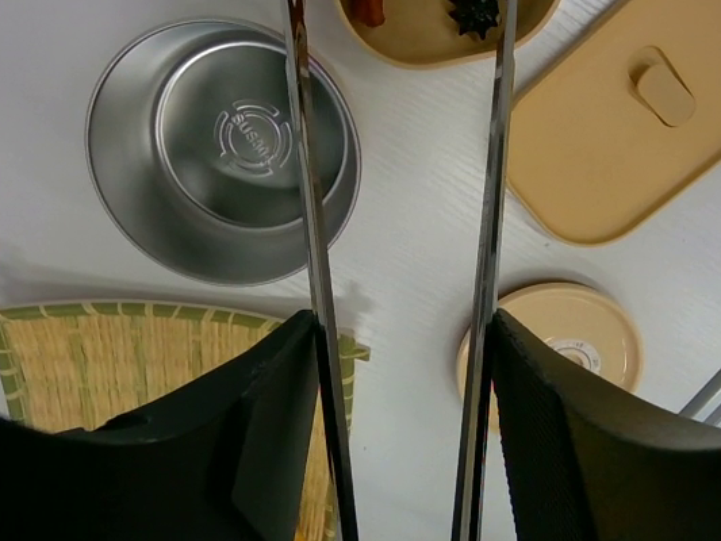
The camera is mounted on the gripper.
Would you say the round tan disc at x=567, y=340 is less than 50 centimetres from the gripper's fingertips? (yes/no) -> yes
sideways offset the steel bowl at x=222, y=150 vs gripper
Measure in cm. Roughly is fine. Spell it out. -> nine centimetres to the left
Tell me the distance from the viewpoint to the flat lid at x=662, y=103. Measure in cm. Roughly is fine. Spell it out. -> twenty-eight centimetres
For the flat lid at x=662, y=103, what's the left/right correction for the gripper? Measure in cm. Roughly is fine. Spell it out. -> fourteen centimetres to the right
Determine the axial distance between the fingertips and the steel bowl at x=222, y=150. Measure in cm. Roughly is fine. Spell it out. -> fourteen centimetres
